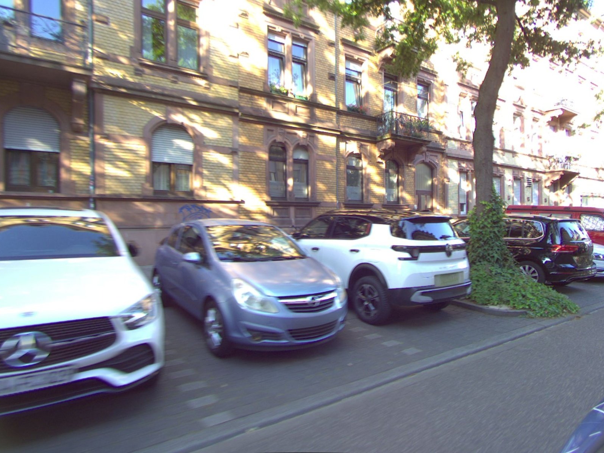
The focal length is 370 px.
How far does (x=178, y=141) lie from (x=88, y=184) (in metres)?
2.67

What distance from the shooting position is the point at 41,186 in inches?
366

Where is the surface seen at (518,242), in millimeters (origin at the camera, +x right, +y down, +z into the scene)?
(4906, 354, 8485)

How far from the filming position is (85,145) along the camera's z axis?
9.61m

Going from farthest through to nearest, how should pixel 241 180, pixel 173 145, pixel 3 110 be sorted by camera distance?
pixel 241 180 → pixel 173 145 → pixel 3 110

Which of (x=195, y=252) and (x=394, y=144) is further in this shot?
(x=394, y=144)

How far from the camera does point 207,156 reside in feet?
36.9

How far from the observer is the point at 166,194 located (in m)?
10.4

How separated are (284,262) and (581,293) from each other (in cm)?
697

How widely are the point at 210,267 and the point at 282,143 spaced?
8.92m

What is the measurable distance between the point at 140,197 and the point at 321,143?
654cm

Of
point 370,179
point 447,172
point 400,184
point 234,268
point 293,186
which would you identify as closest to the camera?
point 234,268

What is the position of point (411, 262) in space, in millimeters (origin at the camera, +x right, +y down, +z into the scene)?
(1511, 485, 5175)

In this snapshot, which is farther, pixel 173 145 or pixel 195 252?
pixel 173 145

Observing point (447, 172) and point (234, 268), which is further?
point (447, 172)

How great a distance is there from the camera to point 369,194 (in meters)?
15.2

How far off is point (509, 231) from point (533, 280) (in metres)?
1.00

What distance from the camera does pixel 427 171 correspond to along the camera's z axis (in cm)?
1813

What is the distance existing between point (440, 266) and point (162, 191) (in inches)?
323

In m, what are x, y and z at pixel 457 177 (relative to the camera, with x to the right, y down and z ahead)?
(7.60, -2.31, 18.29)

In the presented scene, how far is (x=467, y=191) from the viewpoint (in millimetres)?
19122

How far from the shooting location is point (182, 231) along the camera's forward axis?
227 inches

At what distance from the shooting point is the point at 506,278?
6786 millimetres
